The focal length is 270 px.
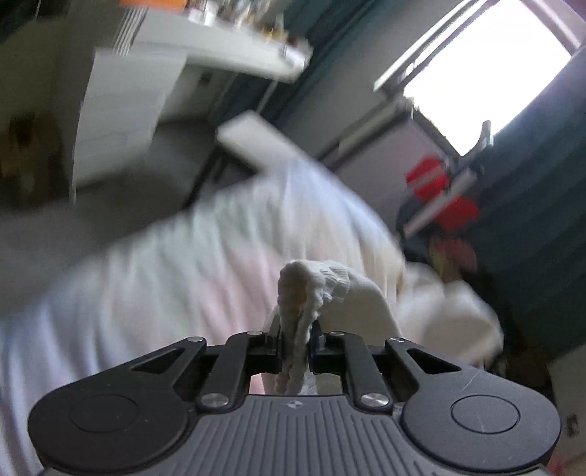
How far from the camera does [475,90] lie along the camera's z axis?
1151 millimetres

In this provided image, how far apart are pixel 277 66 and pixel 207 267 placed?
4.243 feet

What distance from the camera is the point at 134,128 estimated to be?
31.58 inches

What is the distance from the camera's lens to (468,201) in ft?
3.44

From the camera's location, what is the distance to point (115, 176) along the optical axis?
1.00 m

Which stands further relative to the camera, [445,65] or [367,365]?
[445,65]

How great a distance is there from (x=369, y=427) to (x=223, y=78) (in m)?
1.88

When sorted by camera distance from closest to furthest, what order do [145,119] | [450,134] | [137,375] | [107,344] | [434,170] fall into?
[137,375] < [107,344] < [145,119] < [434,170] < [450,134]

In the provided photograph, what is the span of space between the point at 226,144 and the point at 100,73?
0.53 metres

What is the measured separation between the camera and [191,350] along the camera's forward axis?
3.31 inches

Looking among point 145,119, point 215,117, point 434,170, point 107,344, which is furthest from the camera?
point 215,117

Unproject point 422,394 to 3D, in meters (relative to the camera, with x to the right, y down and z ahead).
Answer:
(0.033, 0.036, 0.059)

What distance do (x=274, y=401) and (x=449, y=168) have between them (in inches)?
46.30

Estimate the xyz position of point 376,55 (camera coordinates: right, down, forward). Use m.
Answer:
(0.488, -1.207, 1.277)

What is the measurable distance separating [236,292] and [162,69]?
839mm

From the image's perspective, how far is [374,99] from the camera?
4.668ft

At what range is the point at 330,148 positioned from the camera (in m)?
1.18

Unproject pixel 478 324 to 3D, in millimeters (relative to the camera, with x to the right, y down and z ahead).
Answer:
(274, 103, 335)

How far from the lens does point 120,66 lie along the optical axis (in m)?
0.53

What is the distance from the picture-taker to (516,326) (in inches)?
54.81

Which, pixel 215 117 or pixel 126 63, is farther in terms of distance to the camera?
pixel 215 117

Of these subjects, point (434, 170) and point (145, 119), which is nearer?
point (145, 119)

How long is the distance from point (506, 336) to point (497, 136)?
3.611ft
